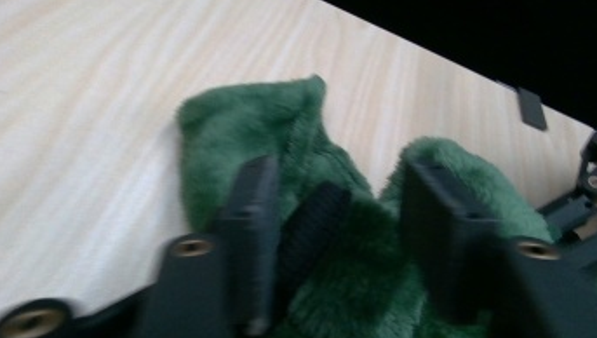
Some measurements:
[request] From the camera's point of view, which is nearer: the point at (246,293) or the point at (11,175)?
[reply] The point at (246,293).
[request] What's farther from the viewpoint: the point at (479,248) or the point at (514,105)?
[reply] The point at (514,105).
[request] Depth to the point at (103,25), please.
[reply] 226mm.
[request] How far into the scene is the point at (488,222), counting from the camera?
[reply] 70mm.
[request] does the point at (30,267) exceed 300mm in distance from the camera
Reply YES or NO.
[reply] NO.
[request] Work out how far the point at (103,25) is from the point at (488,222).
[reply] 238mm.
